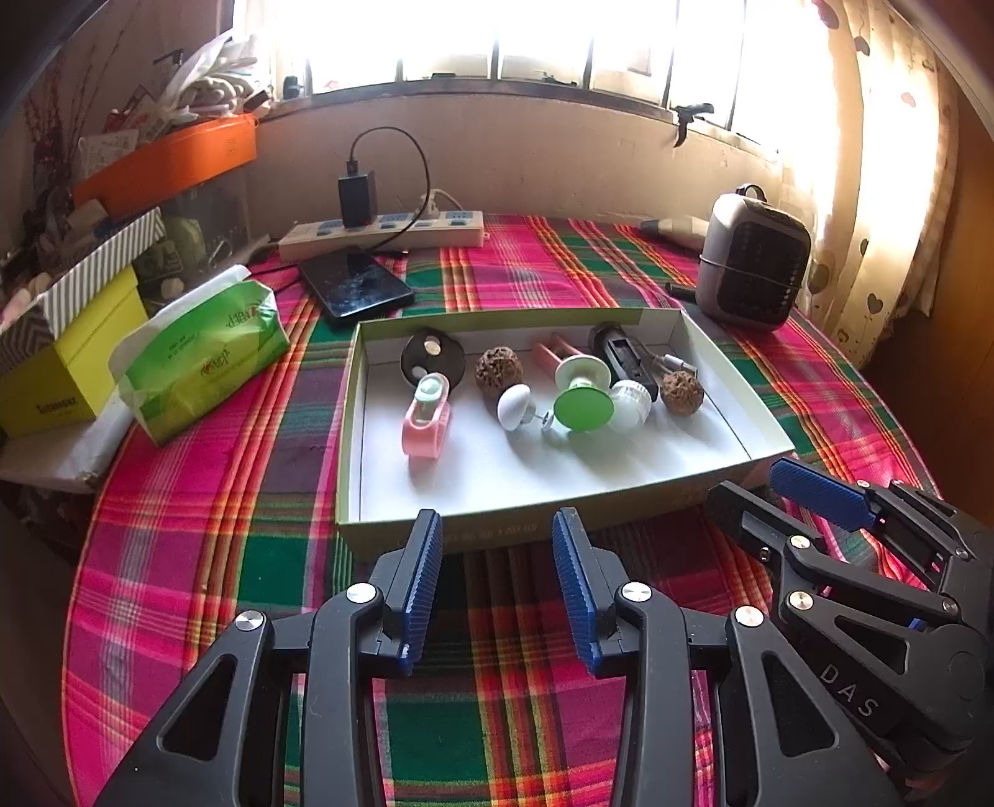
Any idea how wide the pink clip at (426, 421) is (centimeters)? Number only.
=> 2.2
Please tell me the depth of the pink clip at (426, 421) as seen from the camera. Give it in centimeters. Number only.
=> 19.5
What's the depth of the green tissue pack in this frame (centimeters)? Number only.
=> 20.7
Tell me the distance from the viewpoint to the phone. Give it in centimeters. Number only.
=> 31.6
